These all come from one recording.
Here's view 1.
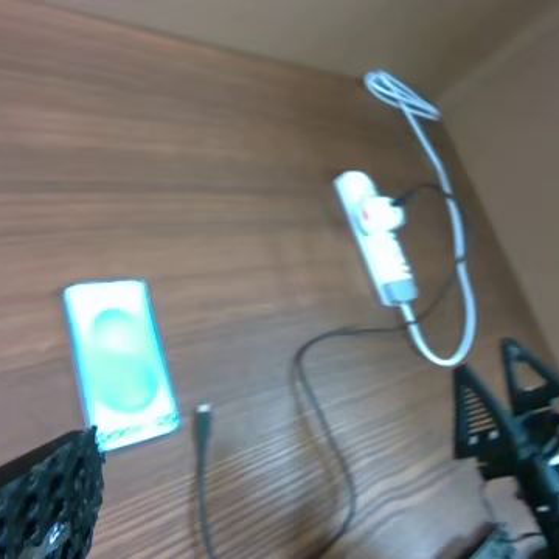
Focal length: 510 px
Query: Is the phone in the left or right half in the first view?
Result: left
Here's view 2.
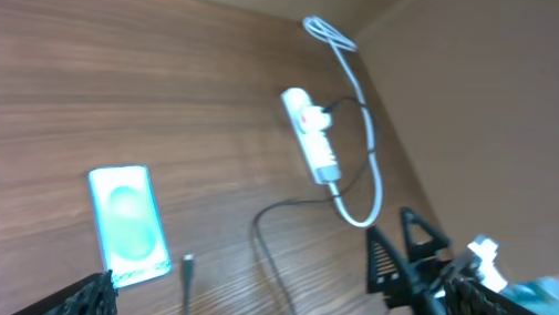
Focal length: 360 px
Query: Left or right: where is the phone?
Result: left
